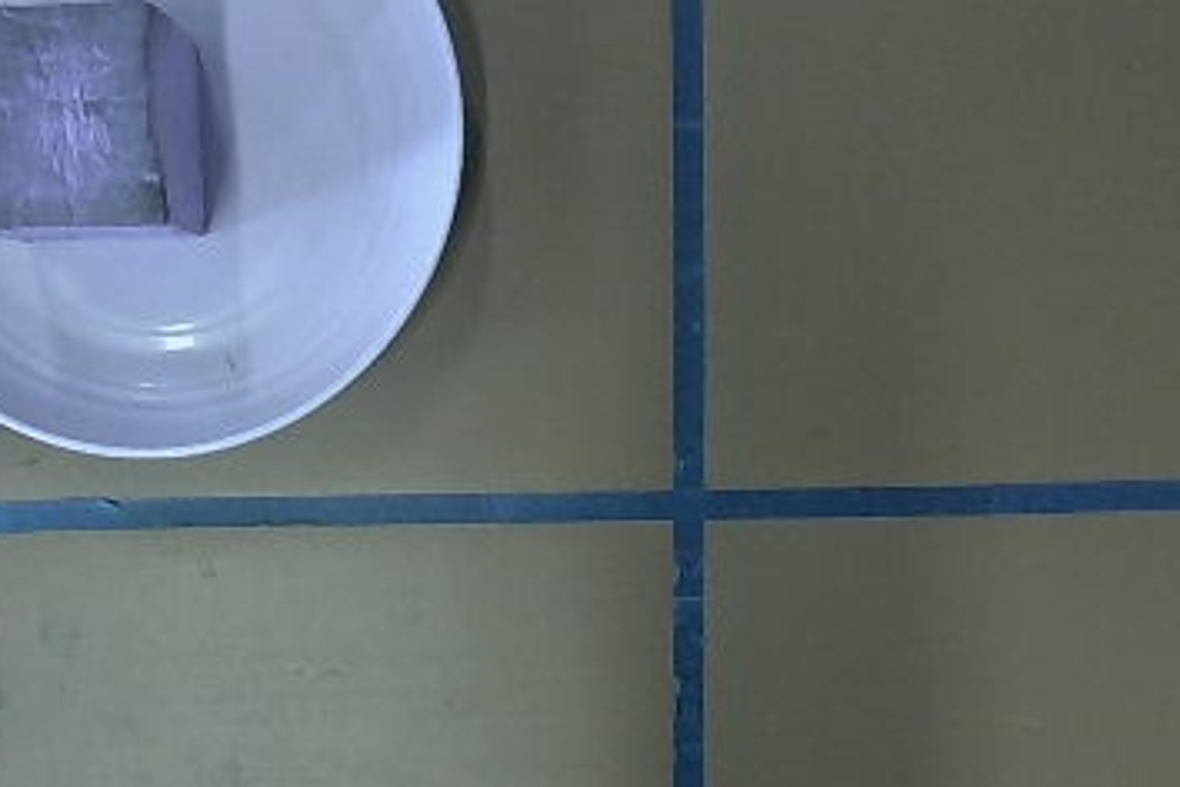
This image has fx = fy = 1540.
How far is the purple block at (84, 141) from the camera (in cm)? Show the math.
Physical span ≈ 6.2 cm
Endpoints: (82, 5), (86, 228)
Span in pixels = √((86 - 82)² + (228 - 5)²) = 223 px
Depth = focal length × physical span / span in pixels = 1540 × 6.2 / 223 = 42.8 cm
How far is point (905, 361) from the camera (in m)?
0.496
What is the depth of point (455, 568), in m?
0.507
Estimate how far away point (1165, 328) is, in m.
0.492
